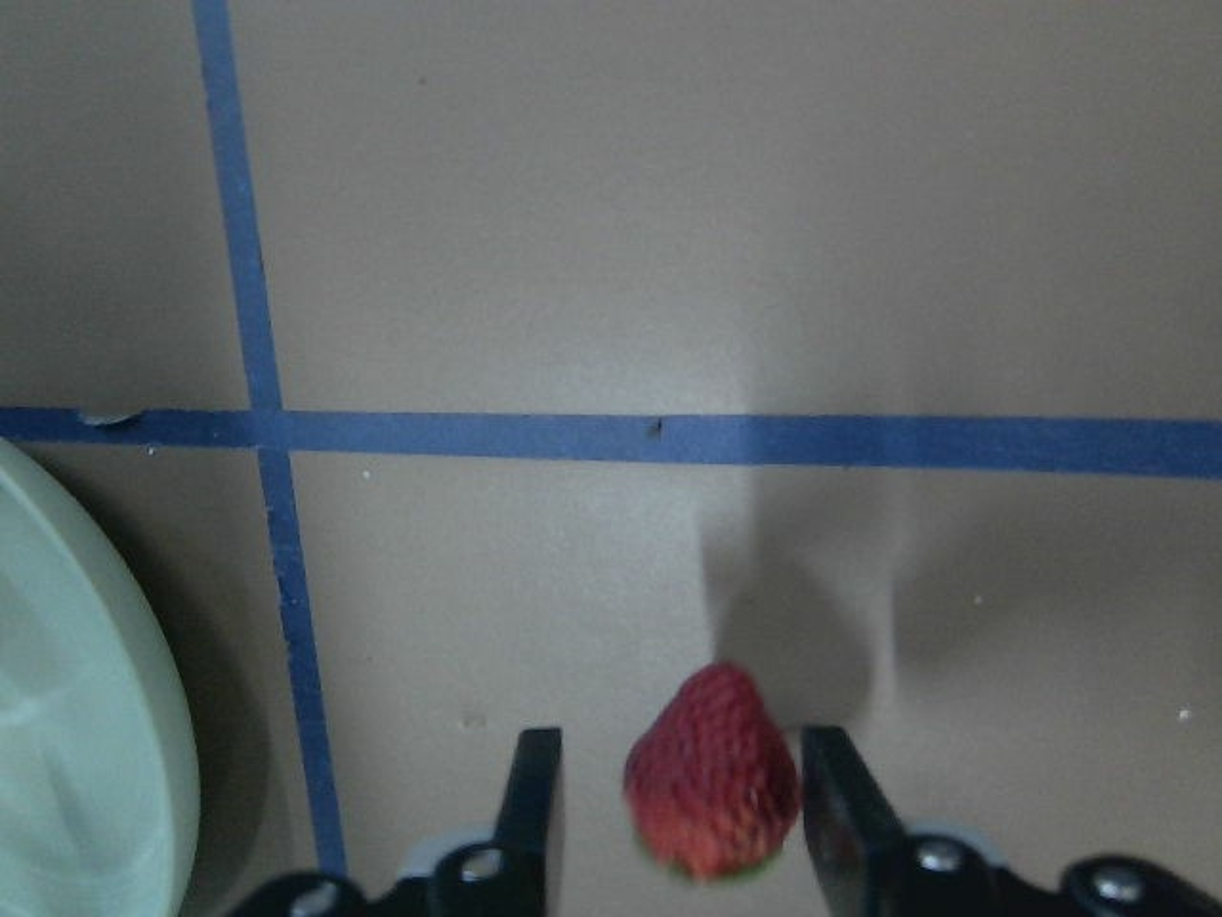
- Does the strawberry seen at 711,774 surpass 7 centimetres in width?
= No
